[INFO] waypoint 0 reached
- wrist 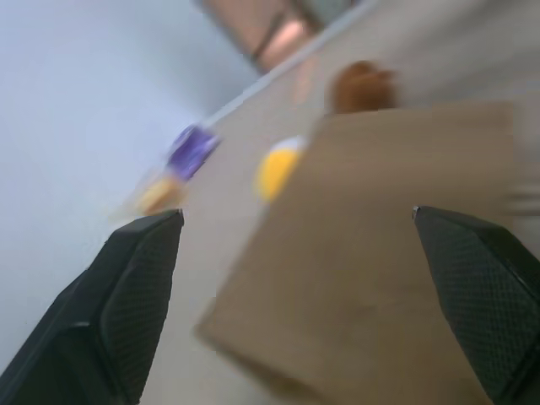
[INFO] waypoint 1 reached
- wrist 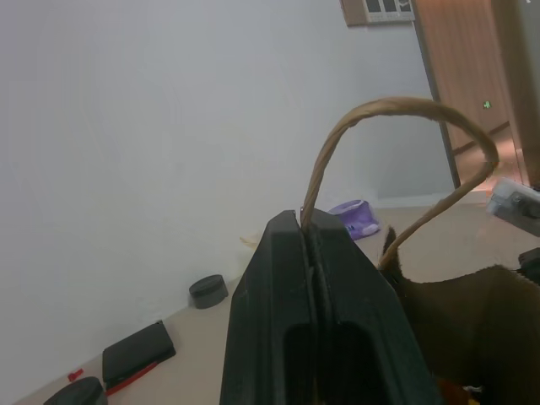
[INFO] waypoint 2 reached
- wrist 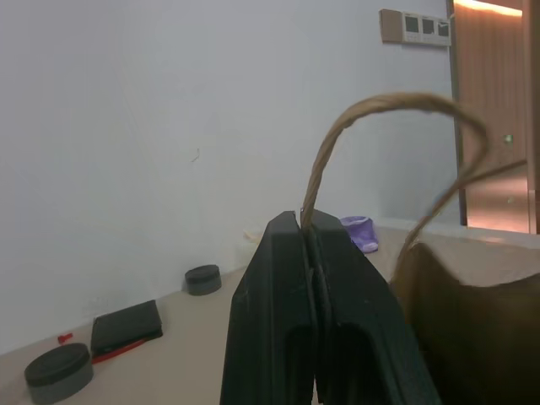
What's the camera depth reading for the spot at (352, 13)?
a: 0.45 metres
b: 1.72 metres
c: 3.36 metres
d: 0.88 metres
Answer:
d: 0.88 metres
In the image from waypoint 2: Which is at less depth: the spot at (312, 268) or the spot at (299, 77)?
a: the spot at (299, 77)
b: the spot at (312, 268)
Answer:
b: the spot at (312, 268)
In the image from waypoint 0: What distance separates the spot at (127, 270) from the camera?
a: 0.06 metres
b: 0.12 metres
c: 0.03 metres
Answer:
a: 0.06 metres
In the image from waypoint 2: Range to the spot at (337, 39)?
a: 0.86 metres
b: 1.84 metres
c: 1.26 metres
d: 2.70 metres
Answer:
a: 0.86 metres
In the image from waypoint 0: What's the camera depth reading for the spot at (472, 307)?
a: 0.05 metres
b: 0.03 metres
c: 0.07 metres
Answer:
c: 0.07 metres
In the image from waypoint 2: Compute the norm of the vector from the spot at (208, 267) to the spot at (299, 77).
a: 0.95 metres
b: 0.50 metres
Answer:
b: 0.50 metres
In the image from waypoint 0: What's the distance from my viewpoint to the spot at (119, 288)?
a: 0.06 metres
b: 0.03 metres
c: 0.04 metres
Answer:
a: 0.06 metres
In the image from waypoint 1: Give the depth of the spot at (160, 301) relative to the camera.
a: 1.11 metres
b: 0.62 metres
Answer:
b: 0.62 metres
